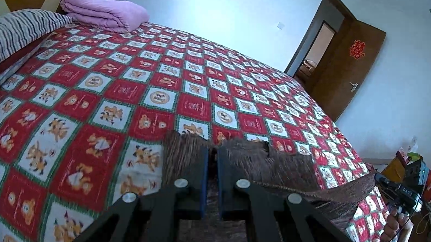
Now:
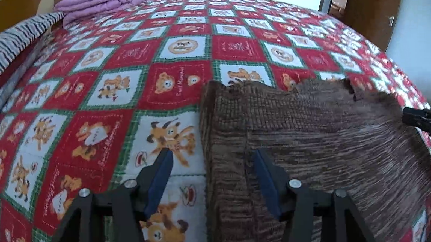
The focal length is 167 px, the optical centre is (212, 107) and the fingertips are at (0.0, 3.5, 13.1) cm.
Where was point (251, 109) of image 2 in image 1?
[191, 151]
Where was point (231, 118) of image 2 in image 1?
[179, 153]
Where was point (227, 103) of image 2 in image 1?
[179, 145]
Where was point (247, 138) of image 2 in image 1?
[184, 166]
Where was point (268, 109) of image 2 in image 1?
[200, 153]
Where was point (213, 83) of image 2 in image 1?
[173, 131]
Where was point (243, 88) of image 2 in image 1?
[189, 138]
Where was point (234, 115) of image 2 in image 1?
[181, 152]
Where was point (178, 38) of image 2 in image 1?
[157, 89]
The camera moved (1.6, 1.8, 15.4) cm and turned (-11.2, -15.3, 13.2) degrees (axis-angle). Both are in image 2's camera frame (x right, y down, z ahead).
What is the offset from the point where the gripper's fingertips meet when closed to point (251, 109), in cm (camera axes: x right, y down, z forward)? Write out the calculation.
Same point in image 1: (191, 151)
Lens distortion: small
With the camera's turn undone = (191, 151) rotated by (11.2, 15.3, -13.2) degrees = (242, 116)
Disparity in x = 242 - 251 = -9 px, too small to triangulate
Depth by eye ≈ 16.8 cm
Right of the camera ≈ 4.1 cm
Down from the camera ≈ 0.2 cm
Offset = (right, down, depth) - fingertips = (4.1, 0.2, 16.8) - (0.0, 3.5, 13.1) = (4.1, -3.3, 3.7) cm
Would the fingertips close on that exact spot? no
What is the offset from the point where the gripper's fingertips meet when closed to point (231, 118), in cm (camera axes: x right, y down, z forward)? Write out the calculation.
Same point in image 1: (179, 153)
Lens distortion: small
With the camera's turn undone = (179, 153) rotated by (11.2, 15.3, -13.2) degrees = (231, 120)
Disparity in y = 120 - 118 = 2 px, too small to triangulate
Depth by eye ≈ 15.9 cm
Right of the camera = (x - centre x) · depth / focal length = (231 - 212) · 15.9 / 167 = 1.8 cm
Down from the camera = (y - centre y) · depth / focal length = (118 - 107) · 15.9 / 167 = 1.0 cm
Offset = (right, down, depth) - fingertips = (1.8, 1.0, 15.9) - (0.0, 3.5, 13.1) = (1.8, -2.5, 2.8) cm
Would the fingertips close on that exact spot? no
